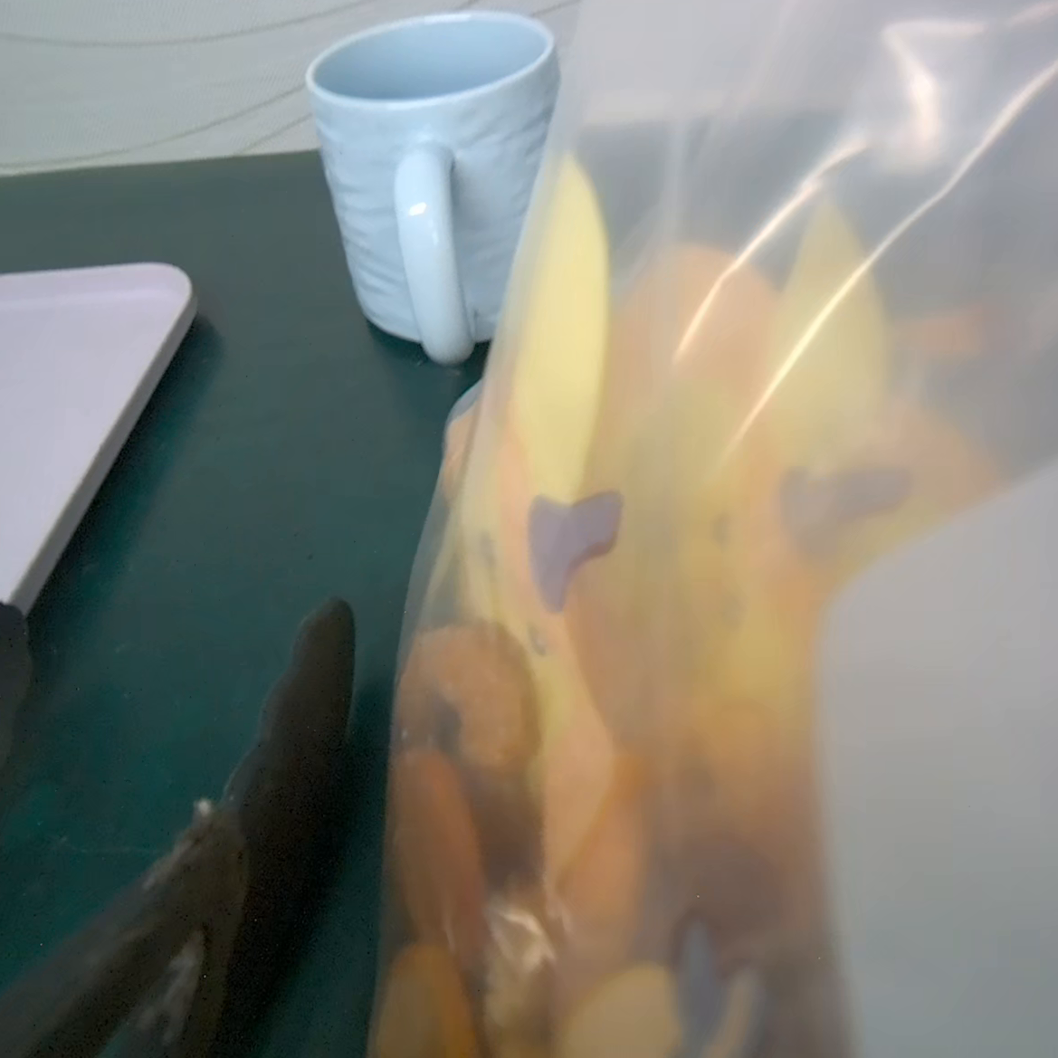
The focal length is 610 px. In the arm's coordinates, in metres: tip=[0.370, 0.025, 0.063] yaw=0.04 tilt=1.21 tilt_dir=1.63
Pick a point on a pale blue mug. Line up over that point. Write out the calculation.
Pale blue mug: at (431, 183)
Spot straight below the gripper: (560, 921)
Offset right in the image ≈ -0.038 m
Offset up in the image ≈ 0.183 m
Image right, in the arm's axes = (cos(yaw), sin(yaw)) = (cos(0.04), sin(0.04)) = (0.999, 0.040)
Image up, in the arm's axes = (-sin(yaw), cos(yaw)) = (-0.040, 0.999)
Move = offset right × image right + offset up × image up = -0.038 × (0.999, 0.040) + 0.183 × (-0.040, 0.999) = (-0.045, 0.181) m
Target = tip + move = (0.370, 0.025) + (-0.045, 0.181) = (0.325, 0.206) m
Distance to move = √((-0.045)² + 0.181²) = 0.187 m
Lined up before the move (within 0.02 m)? 0.187 ≥ 0.02, so no
